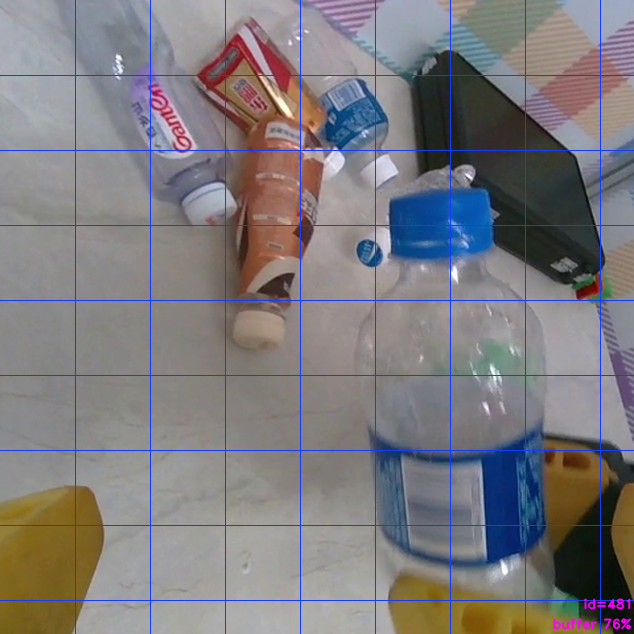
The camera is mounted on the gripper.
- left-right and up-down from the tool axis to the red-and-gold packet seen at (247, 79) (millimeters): left by 76; up by 64
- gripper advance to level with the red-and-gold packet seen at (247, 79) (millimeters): 349
